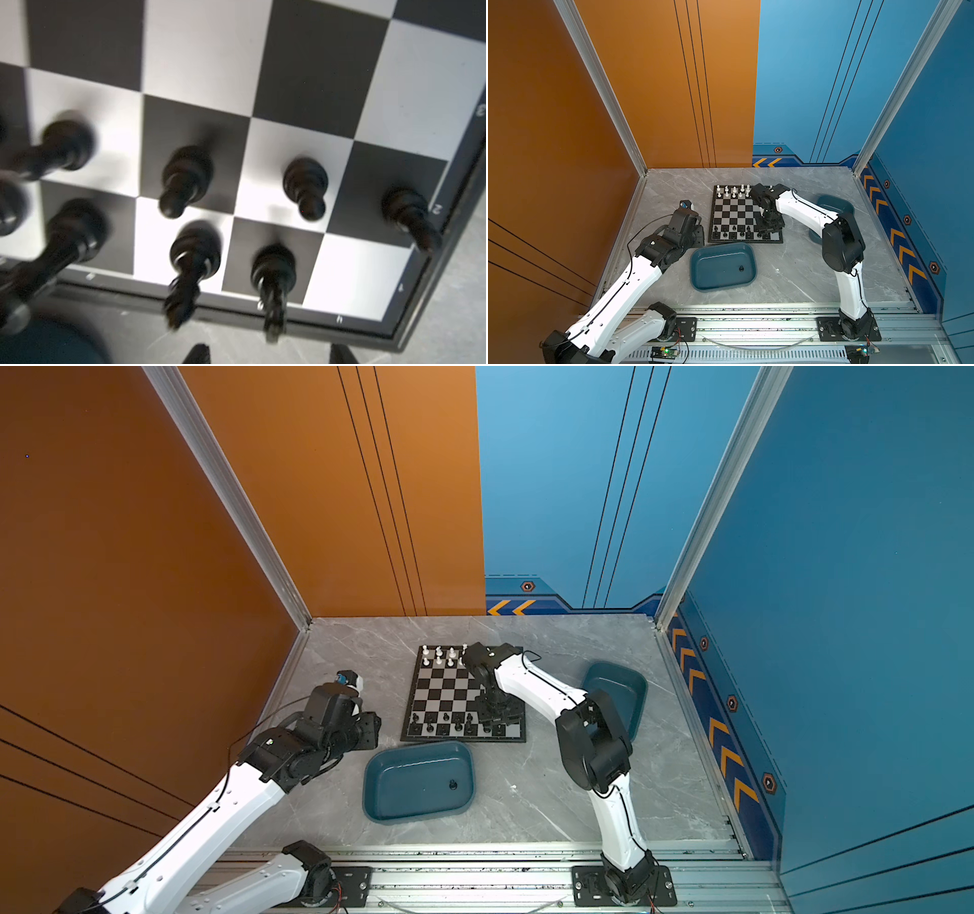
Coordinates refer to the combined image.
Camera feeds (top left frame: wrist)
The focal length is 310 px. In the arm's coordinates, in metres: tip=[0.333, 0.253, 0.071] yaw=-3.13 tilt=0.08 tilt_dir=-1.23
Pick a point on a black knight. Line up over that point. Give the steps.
Black knight: at (273, 279)
Where the gripper would land: (266, 334)
Error right in the picture: about 0.002 m
Error up in the picture: about 0.006 m
Picture right, in the arm's axes = (cos(yaw), sin(yaw)) = (cos(-3.13), sin(-3.13)) = (-1.000, -0.012)
Picture up, in the arm's axes = (-sin(yaw), cos(yaw)) = (0.012, -1.000)
Move = error right * picture right + error up * picture up = 0.002 * (-1.000, -0.012) + 0.006 * (0.012, -1.000) = (-0.002, -0.006) m
Target = tip + move = (0.333, 0.253) + (-0.002, -0.006) = (0.331, 0.247) m
Distance to move = sqrt((-0.002)^2 + (-0.006)^2) = 0.006 m
Lined up to begin with (within 0.02 m)? 0.006 < 0.02, so yes
